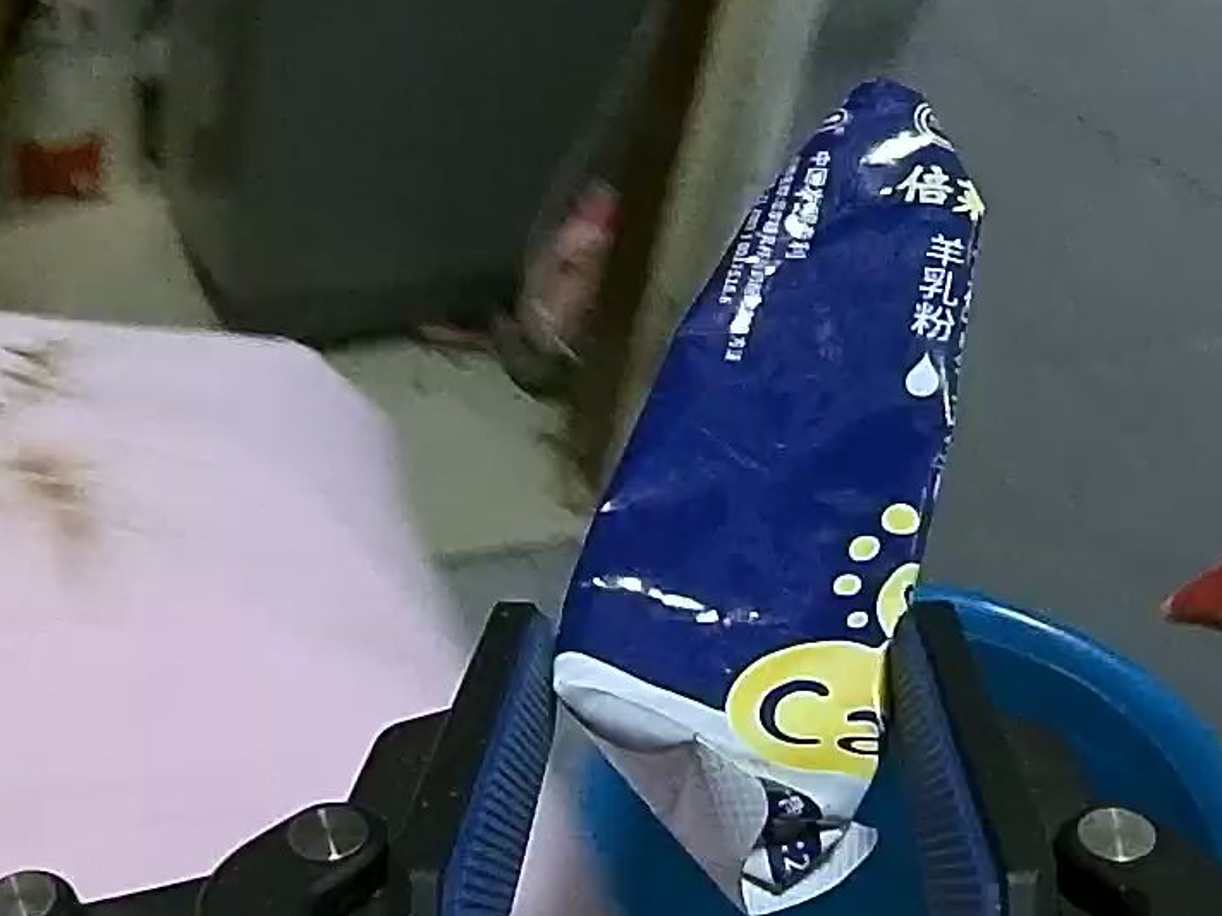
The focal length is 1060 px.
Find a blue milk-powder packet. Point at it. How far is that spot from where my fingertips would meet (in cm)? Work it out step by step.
Where the fingertips would meet: at (710, 639), depth ≈ 13.1 cm
Blue milk-powder packet: at (758, 537), depth ≈ 12.6 cm
Ahead = object depth - fingertip depth = 12.6 - 13.1 = -0.5 cm
Right of the fingertips ≈ 0.6 cm
Down from the fingertips ≈ -1.4 cm
Total distance = sqrt(ahead^2 + right^2 + down^2) = sqrt((-0.5)^2 + 0.6^2 + (-1.4)^2) = 1.6 cm
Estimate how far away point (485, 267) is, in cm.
128.7
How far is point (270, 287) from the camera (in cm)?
114.6
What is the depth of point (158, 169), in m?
1.455
